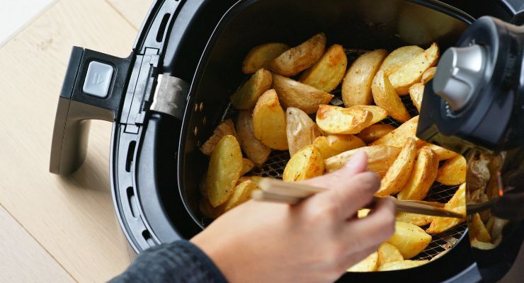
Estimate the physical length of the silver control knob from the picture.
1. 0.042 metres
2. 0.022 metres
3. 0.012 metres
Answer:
1.
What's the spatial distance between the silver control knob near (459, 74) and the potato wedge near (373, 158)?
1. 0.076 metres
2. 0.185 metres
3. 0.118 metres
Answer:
2.
